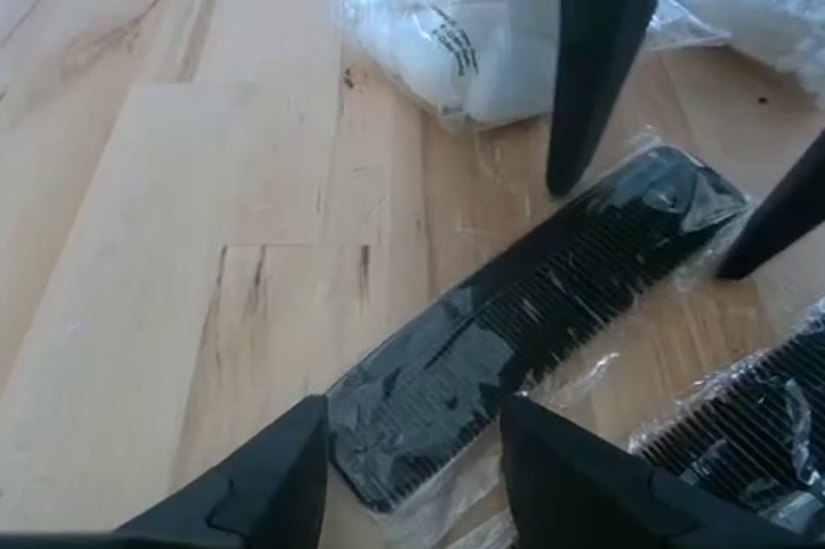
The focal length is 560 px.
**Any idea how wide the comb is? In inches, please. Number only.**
1.2

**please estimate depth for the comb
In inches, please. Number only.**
5.2

